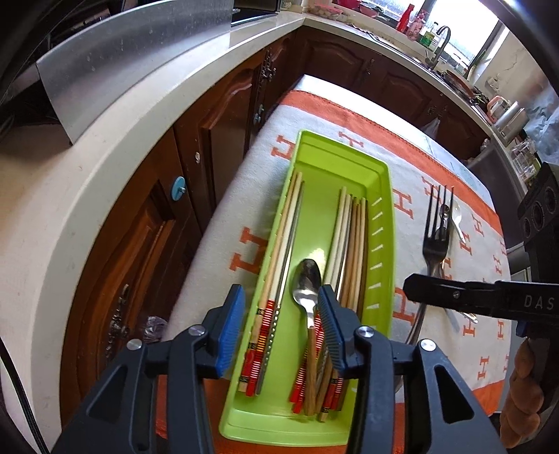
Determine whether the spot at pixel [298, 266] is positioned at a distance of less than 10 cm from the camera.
no

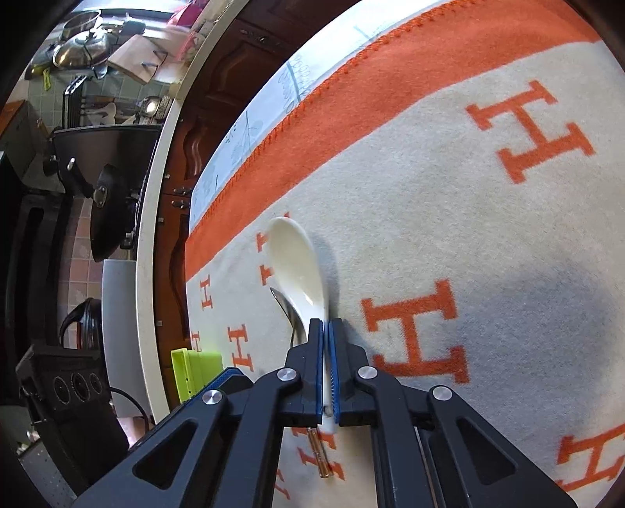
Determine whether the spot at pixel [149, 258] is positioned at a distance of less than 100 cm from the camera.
yes

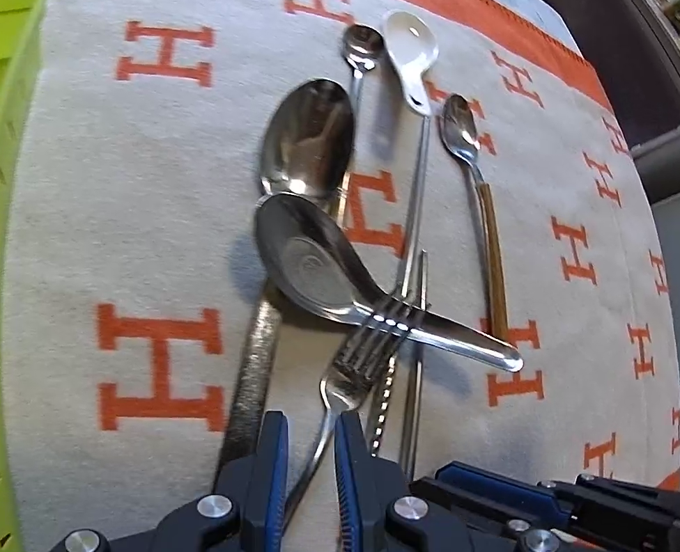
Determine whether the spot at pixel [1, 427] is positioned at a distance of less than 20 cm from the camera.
yes

